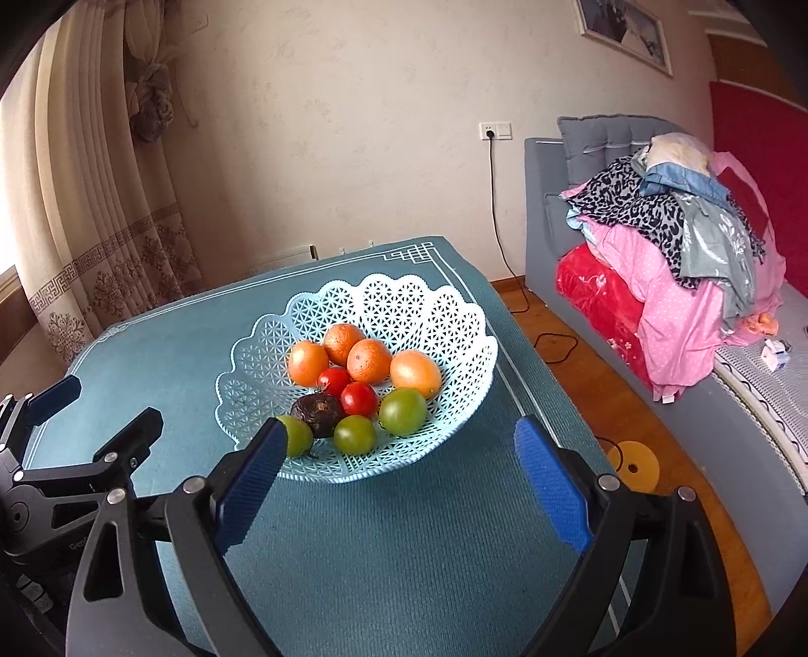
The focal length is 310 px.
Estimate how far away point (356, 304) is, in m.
0.312
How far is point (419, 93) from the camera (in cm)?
108.4
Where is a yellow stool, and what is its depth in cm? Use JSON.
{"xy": [638, 471], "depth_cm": 64.5}
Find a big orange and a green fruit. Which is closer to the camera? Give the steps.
Big orange: at (368, 359), depth: about 24.4 cm
Green fruit: at (402, 411), depth: about 20.5 cm
Comparison: 20.5 < 24.4
Closer: green fruit
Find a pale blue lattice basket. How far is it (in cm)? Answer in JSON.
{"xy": [408, 316], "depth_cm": 29.9}
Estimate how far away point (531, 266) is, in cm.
159.9
